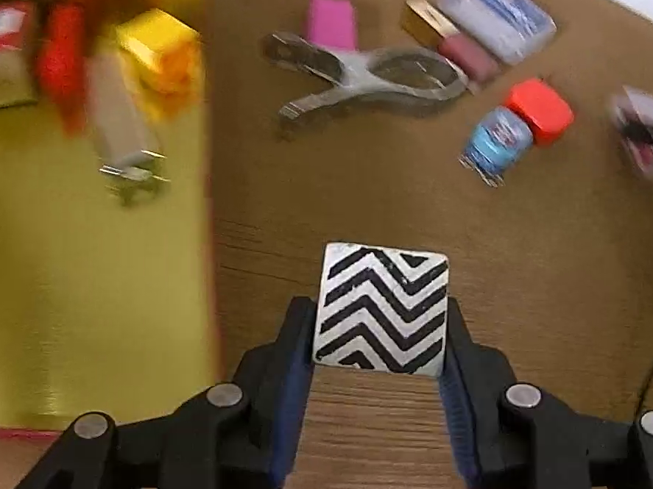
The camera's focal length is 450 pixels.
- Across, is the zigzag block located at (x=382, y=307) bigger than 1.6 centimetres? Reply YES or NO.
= YES
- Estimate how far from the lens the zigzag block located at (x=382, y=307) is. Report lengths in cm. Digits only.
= 10.3
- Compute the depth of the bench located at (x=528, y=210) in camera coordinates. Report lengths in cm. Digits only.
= 27.6
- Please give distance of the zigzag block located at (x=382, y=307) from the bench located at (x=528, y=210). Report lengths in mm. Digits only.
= 198
